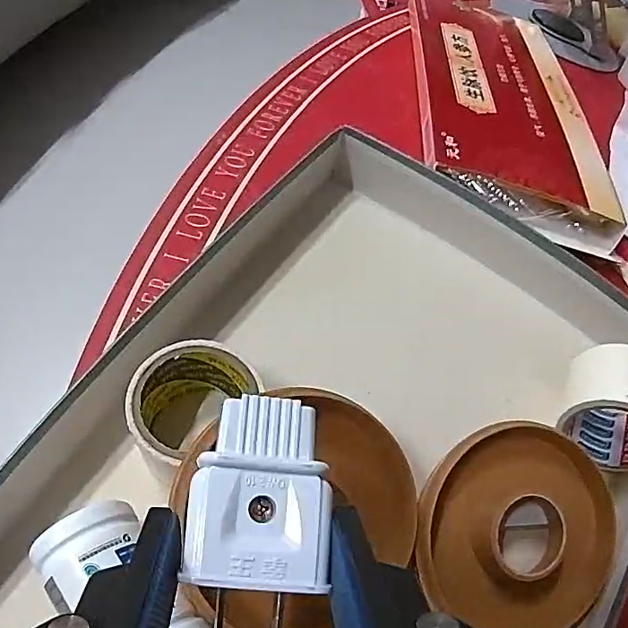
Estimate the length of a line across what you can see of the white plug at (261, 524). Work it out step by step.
True span: about 2.8 cm
Edges: (185, 519), (328, 530)
Span in the image = sqrt((328 - 185)^2 + (530 - 519)^2) = 143 px
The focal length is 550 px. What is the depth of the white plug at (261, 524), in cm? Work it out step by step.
Depth = focal length * true span / span in the image = 550 * 2.8 / 143 = 10.8 cm
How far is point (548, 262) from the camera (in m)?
0.23
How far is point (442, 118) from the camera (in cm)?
27.8
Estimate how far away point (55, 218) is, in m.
0.81
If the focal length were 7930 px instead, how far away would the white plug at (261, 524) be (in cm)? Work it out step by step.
Depth = focal length * true span / span in the image = 7930 * 2.8 / 143 = 155.3 cm
